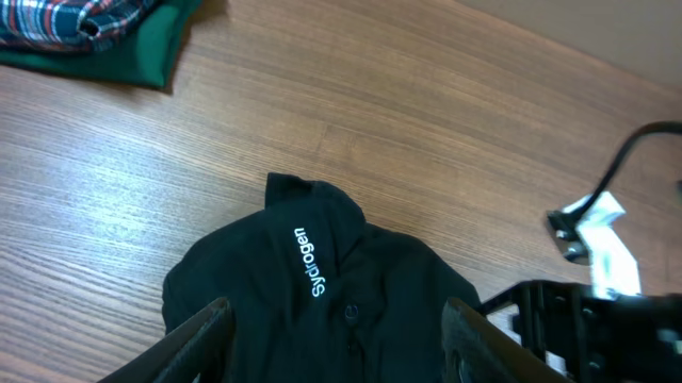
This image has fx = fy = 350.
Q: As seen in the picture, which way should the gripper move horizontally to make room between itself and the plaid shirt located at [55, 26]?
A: right
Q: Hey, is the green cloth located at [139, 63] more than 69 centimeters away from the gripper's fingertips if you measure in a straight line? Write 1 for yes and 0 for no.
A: 0
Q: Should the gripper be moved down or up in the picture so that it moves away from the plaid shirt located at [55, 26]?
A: down
